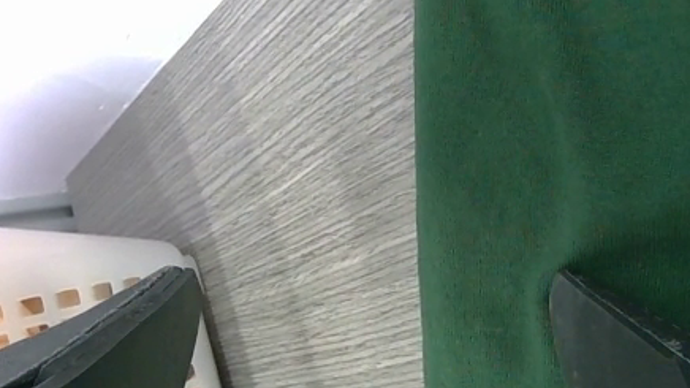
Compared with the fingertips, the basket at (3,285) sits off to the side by 0.133 m left.
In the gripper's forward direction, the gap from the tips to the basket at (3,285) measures 0.036 m.
